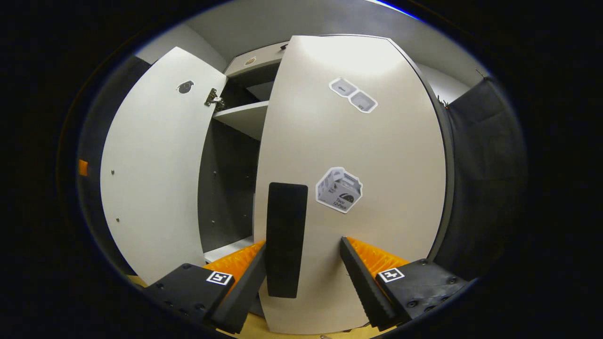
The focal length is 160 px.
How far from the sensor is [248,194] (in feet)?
1.72

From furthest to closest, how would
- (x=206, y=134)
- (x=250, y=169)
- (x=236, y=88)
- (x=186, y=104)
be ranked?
(x=250, y=169) → (x=236, y=88) → (x=206, y=134) → (x=186, y=104)

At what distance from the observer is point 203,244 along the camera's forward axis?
30.0 cm

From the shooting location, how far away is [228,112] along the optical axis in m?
0.33

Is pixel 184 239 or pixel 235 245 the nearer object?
pixel 184 239

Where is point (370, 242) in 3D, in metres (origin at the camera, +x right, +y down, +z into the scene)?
(0.084, 0.096, 0.154)

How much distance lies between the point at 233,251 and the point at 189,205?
22.5 centimetres

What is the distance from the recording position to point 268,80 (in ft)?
1.24

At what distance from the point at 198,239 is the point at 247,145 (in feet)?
1.26

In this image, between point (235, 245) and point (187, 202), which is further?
point (235, 245)

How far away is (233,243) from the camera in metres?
0.43

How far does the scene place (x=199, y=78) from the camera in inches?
9.35

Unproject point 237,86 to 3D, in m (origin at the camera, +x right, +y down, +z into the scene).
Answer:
(-0.218, -0.329, 0.387)

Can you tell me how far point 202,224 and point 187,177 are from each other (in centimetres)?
14.9

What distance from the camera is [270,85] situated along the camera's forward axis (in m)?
0.42

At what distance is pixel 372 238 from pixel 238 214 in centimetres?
44.2

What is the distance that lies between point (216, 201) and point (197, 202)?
7.4 cm

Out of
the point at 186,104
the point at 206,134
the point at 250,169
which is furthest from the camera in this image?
the point at 250,169

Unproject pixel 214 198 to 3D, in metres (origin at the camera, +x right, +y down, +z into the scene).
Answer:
(-0.246, 0.081, 0.364)

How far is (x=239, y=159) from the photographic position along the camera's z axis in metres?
0.47

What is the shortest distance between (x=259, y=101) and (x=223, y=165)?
338 mm

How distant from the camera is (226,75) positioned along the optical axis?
32.4cm
